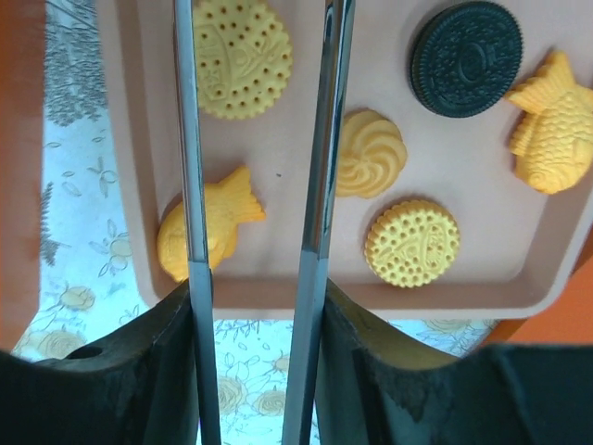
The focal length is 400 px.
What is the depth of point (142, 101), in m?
0.17
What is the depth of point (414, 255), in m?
0.21
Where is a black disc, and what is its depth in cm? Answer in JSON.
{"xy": [466, 58], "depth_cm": 16.8}
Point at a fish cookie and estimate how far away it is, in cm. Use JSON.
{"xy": [220, 222], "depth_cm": 18.7}
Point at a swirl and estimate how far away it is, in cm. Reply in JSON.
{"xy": [369, 153], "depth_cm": 18.0}
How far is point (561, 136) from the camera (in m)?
0.18
